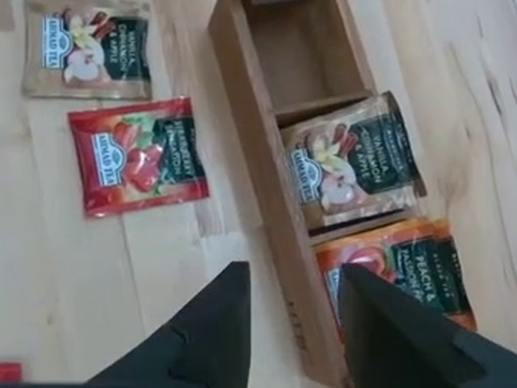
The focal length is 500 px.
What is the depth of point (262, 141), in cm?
29.3
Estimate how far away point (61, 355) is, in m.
0.274
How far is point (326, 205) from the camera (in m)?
0.289
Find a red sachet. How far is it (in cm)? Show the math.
Location: (143, 173)
Endpoints: (79, 166), (194, 145)
Span in the image = √((194 - 79)² + (166 - 145)²) = 117 px
Real span ≈ 7.0 cm
Depth = focal length · real span / span in the image = 500 · 7.0 / 117 = 29.9 cm
